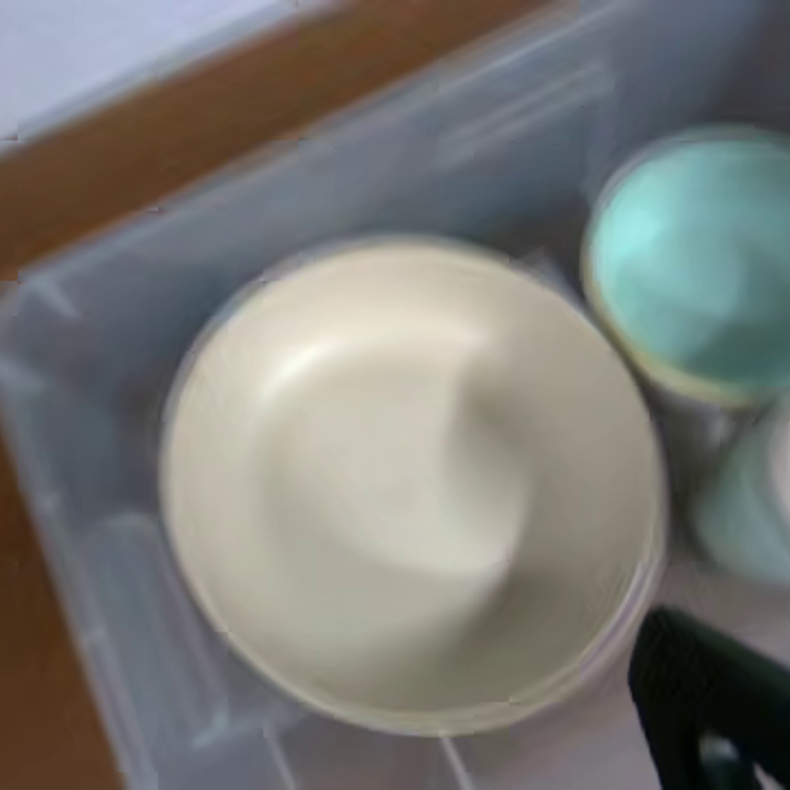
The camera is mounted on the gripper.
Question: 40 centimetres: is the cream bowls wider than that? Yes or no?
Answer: no

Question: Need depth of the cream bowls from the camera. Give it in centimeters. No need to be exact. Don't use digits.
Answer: thirty-four centimetres

